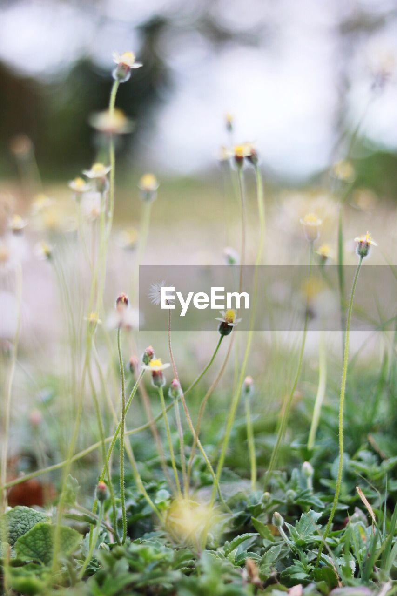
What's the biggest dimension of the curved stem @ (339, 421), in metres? approximately 0.151 metres
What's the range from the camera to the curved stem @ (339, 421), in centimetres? approximately 37.7 centimetres
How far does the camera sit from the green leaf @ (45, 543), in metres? approximately 0.361 metres
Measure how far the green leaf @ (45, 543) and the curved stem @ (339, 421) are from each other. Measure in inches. approximately 6.1 inches
